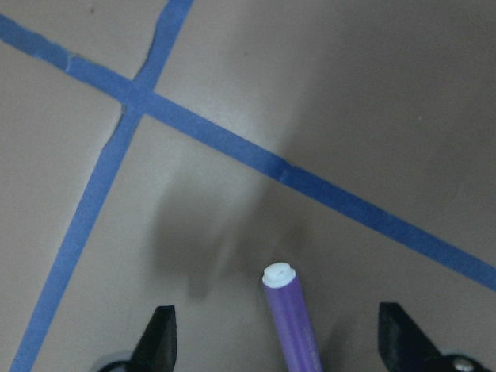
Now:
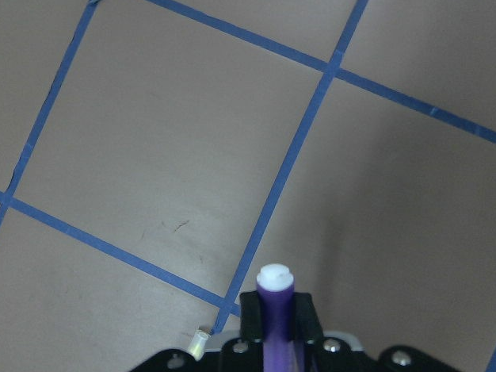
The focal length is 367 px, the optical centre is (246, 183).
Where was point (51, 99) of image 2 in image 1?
out of view
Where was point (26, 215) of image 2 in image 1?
[187, 136]
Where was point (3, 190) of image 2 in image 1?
[130, 76]
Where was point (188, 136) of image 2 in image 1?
out of view
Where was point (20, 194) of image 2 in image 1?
[174, 87]
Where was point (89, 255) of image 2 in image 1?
[328, 229]
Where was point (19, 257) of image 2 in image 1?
[171, 226]
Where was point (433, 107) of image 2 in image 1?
out of view
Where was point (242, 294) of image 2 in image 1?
moved
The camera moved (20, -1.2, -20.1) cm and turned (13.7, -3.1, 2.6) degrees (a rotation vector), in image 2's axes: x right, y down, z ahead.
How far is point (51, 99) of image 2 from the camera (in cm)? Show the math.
In image 1: out of view, so can't triangulate
Depth ≈ 36.2 cm
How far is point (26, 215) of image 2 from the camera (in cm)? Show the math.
In image 1: (187, 136)
Lens distortion: small
Corrected for the turn = (187, 136) rotated by (-13.7, 3.1, -2.6) degrees = (207, 226)
Parallax in x = 207 − 26 = 181 px
Pixels from centre = 207 − 246 = -39 px
Depth = (focal length × move right − pixels from centre × move ahead) / parallax = (367 × 20 − (-39) × (-20.1)) / 181 = (7340 − 783.9) / 181 = 6556.1 / 181 = 36.2 cm
